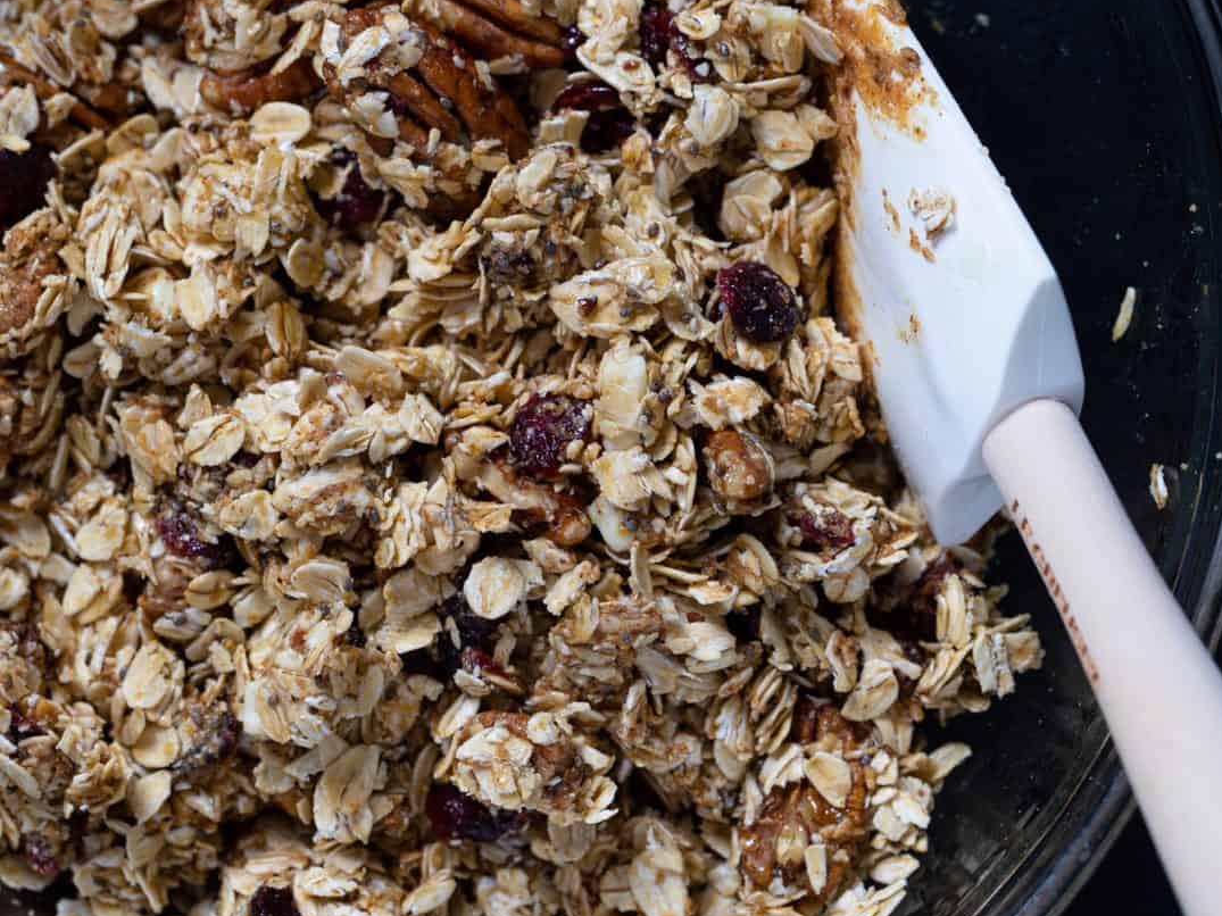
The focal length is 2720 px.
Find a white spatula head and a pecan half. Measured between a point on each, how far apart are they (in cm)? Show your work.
White spatula head: at (936, 258), depth: about 38.1 cm
Pecan half: at (424, 88), depth: about 38.8 cm
Offset in the image plane: about 7.6 cm
Depth offset = 38.8 - 38.1 = 0.7 cm
Distance = sqrt(offset in the image plane^2 + depth offset^2) = sqrt(7.6^2 + 0.7^2) = 7.6 cm
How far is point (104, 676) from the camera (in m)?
0.390
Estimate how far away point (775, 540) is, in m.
0.387
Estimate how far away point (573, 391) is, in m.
0.378
